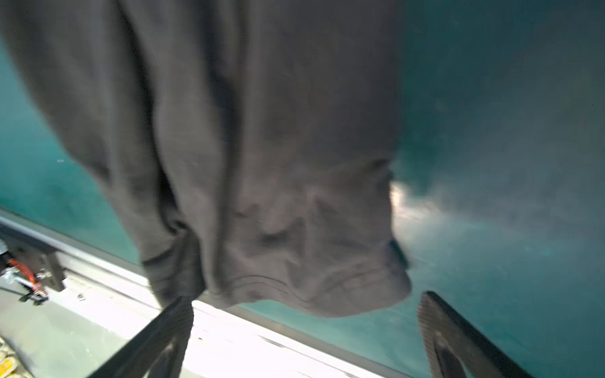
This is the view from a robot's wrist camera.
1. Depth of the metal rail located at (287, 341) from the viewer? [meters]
The metal rail located at (287, 341) sits about 0.208 meters away.
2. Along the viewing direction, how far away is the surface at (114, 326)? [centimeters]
Approximately 30.0 centimeters.
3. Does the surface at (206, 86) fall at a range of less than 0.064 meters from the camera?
no
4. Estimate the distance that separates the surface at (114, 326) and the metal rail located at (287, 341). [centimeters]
roughly 25.6 centimeters
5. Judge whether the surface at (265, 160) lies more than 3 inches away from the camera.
yes
